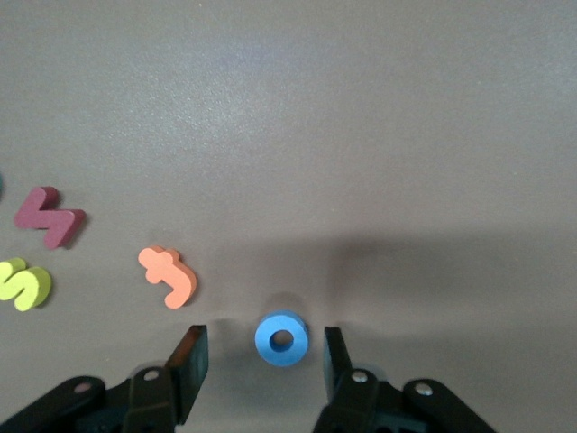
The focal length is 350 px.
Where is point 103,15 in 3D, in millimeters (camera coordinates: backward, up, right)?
(-160, 94, -87)

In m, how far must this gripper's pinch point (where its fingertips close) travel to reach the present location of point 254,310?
0.017

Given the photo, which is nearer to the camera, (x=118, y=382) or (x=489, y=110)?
(x=489, y=110)

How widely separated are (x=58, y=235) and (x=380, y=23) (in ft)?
0.582

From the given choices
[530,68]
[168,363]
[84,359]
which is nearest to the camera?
[168,363]

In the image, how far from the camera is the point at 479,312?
16.4cm

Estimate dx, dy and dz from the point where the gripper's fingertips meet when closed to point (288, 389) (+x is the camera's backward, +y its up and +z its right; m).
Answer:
(-0.009, -0.025, 0.010)

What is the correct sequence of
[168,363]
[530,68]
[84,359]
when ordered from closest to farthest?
1. [168,363]
2. [530,68]
3. [84,359]

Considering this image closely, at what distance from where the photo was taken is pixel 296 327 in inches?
6.35

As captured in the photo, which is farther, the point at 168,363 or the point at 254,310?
the point at 254,310

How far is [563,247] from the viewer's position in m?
0.159

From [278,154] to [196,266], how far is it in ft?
0.219

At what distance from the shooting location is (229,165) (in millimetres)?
164

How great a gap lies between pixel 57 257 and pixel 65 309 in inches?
1.06

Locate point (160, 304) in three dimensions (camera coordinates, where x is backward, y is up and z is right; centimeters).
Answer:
(-17.2, -4.3, -6.5)

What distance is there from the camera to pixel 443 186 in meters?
0.159

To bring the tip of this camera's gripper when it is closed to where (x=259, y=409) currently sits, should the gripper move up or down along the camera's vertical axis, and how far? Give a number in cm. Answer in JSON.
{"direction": "down", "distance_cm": 3.6}

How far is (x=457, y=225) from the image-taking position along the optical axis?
16.1cm

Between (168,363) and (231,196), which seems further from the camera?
(231,196)

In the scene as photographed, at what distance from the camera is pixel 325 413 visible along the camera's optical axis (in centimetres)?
9.0

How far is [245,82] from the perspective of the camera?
0.160 metres

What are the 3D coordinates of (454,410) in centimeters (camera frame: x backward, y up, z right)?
(-9.7, -5.4, 4.6)

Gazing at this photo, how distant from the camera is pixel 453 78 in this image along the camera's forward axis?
6.10 inches

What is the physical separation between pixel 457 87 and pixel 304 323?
5.11 inches

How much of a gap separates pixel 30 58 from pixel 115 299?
0.122 meters

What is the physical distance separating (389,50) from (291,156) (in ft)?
0.212

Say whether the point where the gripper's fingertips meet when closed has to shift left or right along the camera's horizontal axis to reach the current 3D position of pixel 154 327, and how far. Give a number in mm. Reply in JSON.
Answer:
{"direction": "left", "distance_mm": 57}
